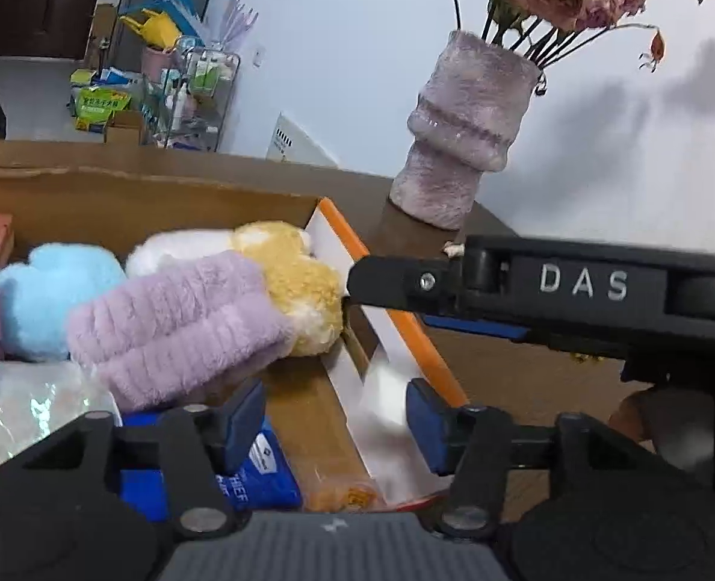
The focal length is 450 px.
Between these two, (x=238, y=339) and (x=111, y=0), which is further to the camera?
(x=111, y=0)

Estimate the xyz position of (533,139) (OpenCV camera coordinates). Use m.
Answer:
(0.287, -0.241, 0.663)

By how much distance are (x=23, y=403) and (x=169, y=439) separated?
0.084 meters

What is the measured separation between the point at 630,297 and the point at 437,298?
56mm

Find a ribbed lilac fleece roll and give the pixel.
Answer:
(176,328)

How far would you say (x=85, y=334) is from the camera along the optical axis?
16.4 centimetres

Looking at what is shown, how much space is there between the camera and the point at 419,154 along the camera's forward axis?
53.5cm

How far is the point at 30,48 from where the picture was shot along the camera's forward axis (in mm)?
2909

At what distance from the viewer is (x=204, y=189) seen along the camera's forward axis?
0.275 metres

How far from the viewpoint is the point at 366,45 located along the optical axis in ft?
3.397

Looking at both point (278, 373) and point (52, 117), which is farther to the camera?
point (52, 117)

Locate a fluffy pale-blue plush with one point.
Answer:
[49, 298]

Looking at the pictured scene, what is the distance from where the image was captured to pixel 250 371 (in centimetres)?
21.3

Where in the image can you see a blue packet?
(260, 472)

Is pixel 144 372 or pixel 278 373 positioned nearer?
pixel 144 372

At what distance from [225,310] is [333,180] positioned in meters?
0.394

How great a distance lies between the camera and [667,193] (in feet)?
1.604

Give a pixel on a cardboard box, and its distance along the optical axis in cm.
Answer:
(109, 201), 25.0 cm

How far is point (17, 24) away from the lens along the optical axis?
2.678 metres

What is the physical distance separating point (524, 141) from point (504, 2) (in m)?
0.321

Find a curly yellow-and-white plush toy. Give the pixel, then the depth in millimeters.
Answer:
[296,280], 236 millimeters

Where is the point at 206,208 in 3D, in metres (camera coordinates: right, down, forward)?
(-0.100, -0.054, 0.284)
